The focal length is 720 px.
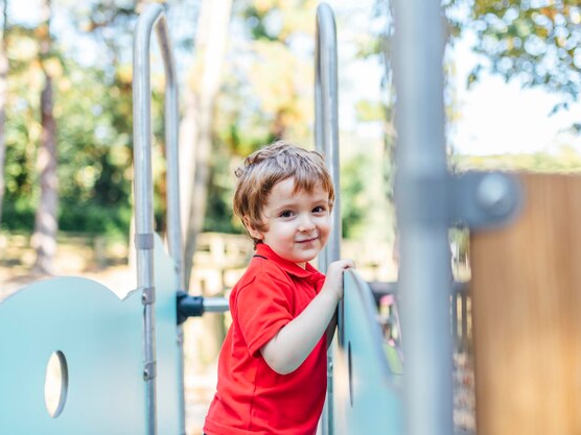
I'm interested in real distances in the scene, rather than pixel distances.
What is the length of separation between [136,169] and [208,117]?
586cm

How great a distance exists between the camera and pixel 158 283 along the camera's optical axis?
2016 millimetres

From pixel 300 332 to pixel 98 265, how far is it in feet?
53.4

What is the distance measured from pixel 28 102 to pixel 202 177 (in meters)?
9.34

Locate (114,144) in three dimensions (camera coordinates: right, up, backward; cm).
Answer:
(-427, 177, -1748)

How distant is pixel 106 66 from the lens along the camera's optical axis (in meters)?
13.5

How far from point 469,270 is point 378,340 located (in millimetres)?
358

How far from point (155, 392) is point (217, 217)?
634 inches

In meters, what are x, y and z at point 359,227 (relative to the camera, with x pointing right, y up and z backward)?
(1.64, -0.25, -17.02)

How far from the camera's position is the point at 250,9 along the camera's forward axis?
13.4 m

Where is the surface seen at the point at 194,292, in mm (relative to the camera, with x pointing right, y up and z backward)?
(-1001, -788, -7549)

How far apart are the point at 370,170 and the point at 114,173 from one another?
22.3ft

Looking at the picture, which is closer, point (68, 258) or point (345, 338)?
point (345, 338)

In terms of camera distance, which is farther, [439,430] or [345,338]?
[345,338]

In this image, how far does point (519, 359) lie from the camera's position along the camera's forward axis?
1.95 feet

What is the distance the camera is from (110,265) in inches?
672

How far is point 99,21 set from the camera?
1212 centimetres

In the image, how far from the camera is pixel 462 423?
59cm

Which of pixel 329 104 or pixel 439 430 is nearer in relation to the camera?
pixel 439 430

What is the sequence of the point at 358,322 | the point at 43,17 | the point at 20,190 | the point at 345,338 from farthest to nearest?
the point at 20,190 > the point at 43,17 > the point at 345,338 > the point at 358,322

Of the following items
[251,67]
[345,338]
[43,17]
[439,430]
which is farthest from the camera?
[43,17]

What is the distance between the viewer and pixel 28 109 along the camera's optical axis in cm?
1552

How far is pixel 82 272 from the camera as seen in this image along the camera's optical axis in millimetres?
16152
